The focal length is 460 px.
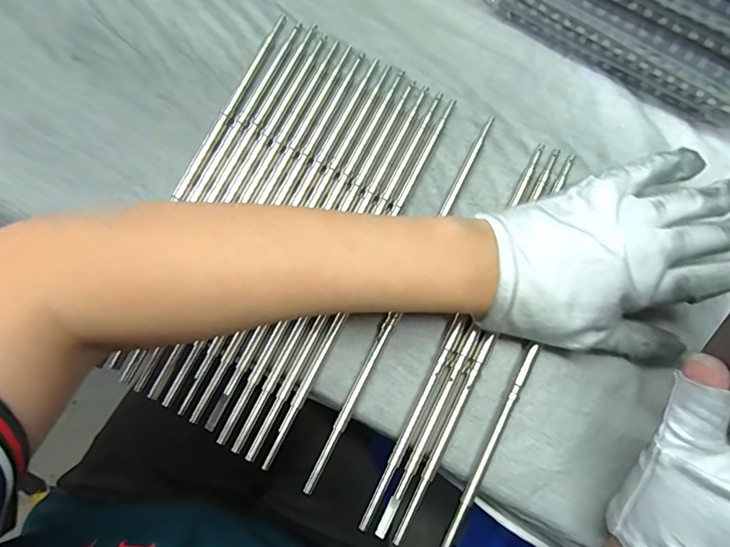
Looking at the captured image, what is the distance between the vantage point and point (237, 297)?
0.20 meters

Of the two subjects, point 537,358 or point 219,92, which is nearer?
point 537,358

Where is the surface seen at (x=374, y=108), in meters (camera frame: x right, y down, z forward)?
(0.006, -0.113, 0.313)

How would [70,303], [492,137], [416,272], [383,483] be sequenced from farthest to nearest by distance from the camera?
[492,137], [383,483], [416,272], [70,303]

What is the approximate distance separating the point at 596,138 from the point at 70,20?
0.38 m

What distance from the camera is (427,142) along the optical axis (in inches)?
12.13

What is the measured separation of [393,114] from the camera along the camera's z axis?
313mm

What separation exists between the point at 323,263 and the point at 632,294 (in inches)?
6.43

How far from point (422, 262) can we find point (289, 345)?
10.6cm

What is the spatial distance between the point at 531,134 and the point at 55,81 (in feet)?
1.08

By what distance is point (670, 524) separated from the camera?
0.20 metres

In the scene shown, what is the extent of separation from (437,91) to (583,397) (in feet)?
0.73

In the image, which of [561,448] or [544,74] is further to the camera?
[544,74]

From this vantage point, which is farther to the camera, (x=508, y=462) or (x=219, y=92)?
(x=219, y=92)

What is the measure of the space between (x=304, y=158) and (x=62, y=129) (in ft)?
0.55

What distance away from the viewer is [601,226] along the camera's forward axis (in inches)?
9.67

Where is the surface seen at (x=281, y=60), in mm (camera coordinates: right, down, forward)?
(-58, -148, 319)

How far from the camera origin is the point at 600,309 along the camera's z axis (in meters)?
0.24

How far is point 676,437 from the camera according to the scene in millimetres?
201

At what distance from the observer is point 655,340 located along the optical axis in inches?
10.14

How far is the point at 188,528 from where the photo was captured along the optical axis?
21.5 cm

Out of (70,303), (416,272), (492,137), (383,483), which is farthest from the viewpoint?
(492,137)

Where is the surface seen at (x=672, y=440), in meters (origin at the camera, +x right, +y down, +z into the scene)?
(0.136, 0.074, 0.202)
